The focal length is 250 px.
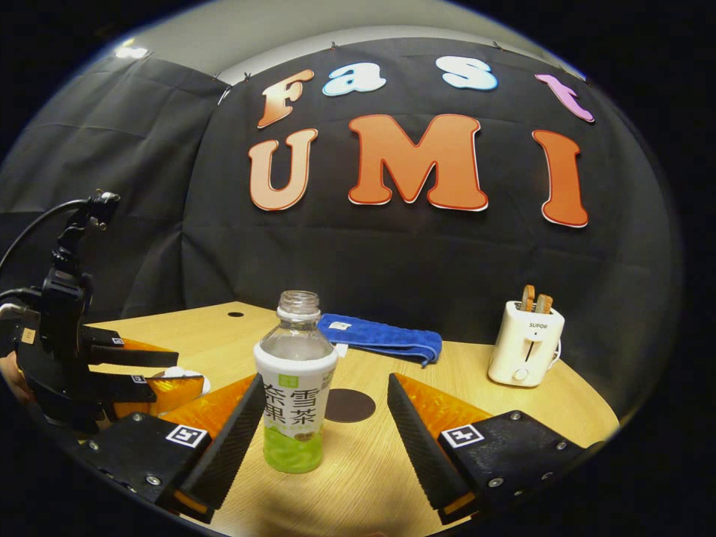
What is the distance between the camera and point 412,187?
518mm

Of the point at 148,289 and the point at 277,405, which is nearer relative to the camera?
the point at 277,405

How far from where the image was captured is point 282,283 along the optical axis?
2.216 feet

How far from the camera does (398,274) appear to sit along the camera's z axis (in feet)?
1.846

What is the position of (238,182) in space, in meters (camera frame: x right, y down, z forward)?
(-0.407, -0.349, 0.709)

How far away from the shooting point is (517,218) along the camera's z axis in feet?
1.430

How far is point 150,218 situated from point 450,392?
109.1cm

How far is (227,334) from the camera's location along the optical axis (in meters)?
0.495

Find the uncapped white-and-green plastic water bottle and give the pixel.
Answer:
(295, 391)

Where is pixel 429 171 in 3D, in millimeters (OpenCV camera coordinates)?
(172, -250, 494)

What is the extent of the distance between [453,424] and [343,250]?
54.6 centimetres

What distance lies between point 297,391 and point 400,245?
0.470 m

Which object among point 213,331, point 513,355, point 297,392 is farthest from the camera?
point 213,331

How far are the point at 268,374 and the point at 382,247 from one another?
0.474m

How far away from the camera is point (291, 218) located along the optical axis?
642mm

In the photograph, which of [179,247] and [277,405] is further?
[179,247]

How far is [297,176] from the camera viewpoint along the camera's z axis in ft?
2.055

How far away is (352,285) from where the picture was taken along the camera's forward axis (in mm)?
605
